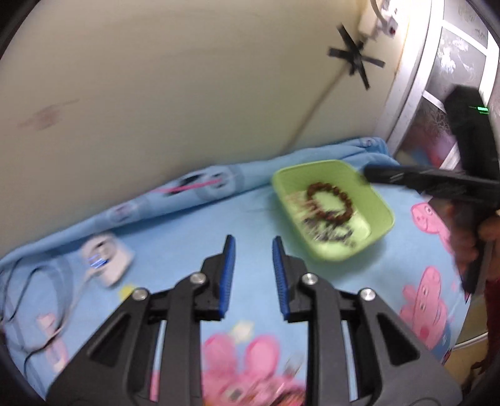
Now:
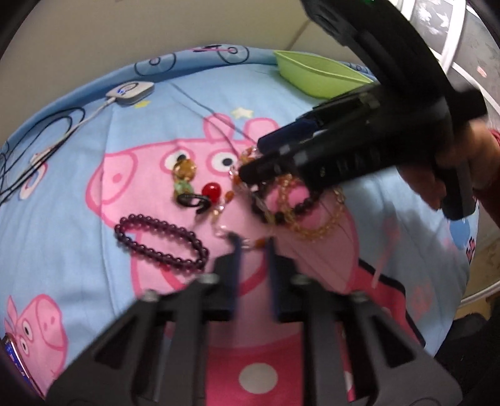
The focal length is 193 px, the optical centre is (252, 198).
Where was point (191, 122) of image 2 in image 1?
hidden
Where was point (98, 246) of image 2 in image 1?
out of view
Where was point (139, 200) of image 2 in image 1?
out of view
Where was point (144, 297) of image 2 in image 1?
on the gripper
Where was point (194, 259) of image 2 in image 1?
out of view
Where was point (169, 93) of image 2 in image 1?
[153, 278]
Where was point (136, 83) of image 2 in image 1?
[110, 243]
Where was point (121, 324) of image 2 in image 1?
on the gripper
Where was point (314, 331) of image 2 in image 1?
on the gripper
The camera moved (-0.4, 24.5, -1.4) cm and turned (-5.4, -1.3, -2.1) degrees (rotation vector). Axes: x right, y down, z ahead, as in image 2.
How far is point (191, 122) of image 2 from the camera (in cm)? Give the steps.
In image 1: hidden, so can't triangulate
Depth ≈ 20.3 cm
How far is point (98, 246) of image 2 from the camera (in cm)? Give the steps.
In image 1: out of view, so can't triangulate
Depth ≈ 11.0 cm
